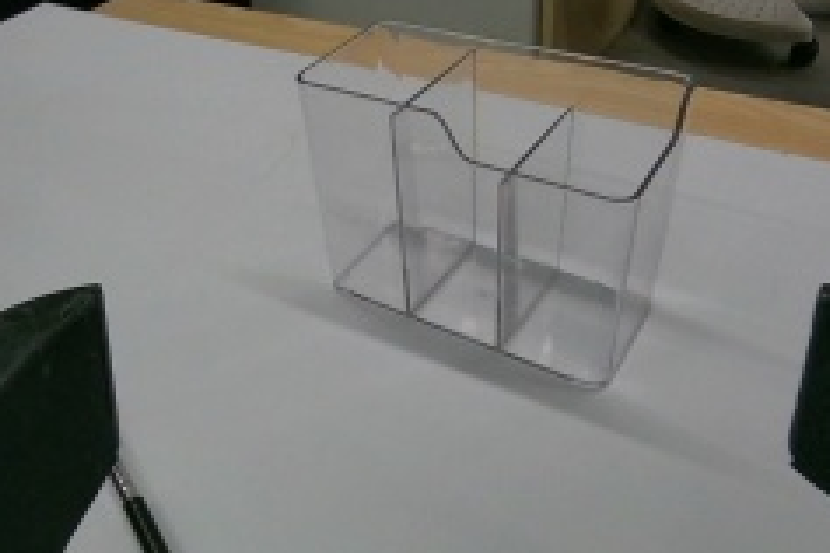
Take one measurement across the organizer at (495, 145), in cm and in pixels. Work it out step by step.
True size ≈ 11.2 cm
Edge pixels: (451, 329), (502, 43)
Apparent size = √((502 - 451)² + (329 - 43)²) = 291 px
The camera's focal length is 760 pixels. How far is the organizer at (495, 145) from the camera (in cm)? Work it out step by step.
Depth = focal length · true size / apparent size = 760 · 11.2 / 291 = 29.3 cm
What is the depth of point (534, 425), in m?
0.271
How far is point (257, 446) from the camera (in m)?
0.274
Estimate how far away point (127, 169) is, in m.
0.434
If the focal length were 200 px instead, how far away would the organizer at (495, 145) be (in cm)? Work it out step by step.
Depth = focal length · true size / apparent size = 200 · 11.2 / 291 = 7.7 cm
